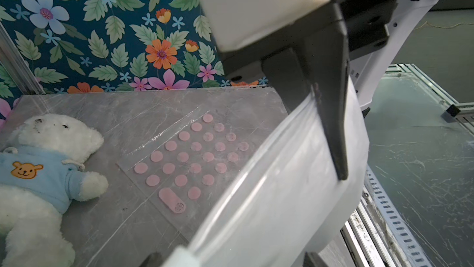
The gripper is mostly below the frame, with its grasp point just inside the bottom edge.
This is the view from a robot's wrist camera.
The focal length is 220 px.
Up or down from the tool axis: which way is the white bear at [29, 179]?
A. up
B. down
B
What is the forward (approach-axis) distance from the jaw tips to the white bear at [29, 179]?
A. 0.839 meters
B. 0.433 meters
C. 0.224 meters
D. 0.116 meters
C
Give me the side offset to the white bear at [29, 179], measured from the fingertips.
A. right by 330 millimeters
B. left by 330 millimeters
B
